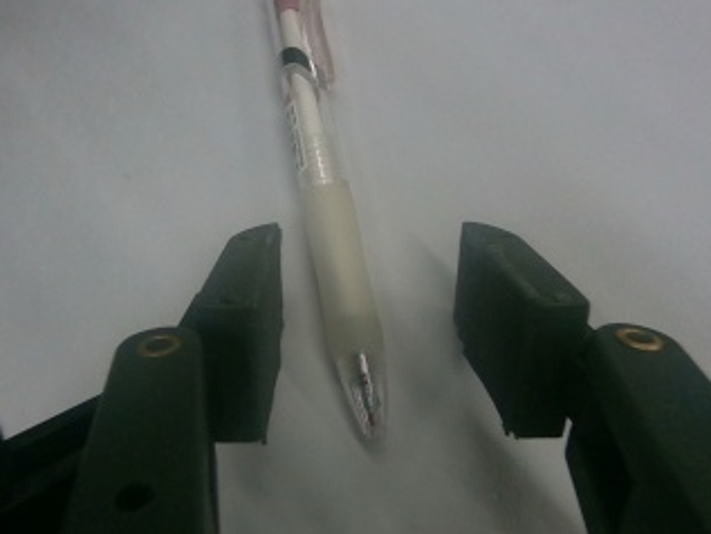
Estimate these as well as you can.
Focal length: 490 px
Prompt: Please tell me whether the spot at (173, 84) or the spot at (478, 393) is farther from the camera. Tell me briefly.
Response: Probably the spot at (173, 84).

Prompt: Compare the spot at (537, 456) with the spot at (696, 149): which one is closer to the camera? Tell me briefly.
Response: The spot at (537, 456) is closest.

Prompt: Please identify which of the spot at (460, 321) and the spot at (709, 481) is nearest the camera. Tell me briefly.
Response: That's the spot at (709, 481).

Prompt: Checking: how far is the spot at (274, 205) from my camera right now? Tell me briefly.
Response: The spot at (274, 205) sits about 11.8 centimeters away.

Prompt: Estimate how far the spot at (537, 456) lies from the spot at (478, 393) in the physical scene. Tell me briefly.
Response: Roughly 1.6 centimeters in a straight line.

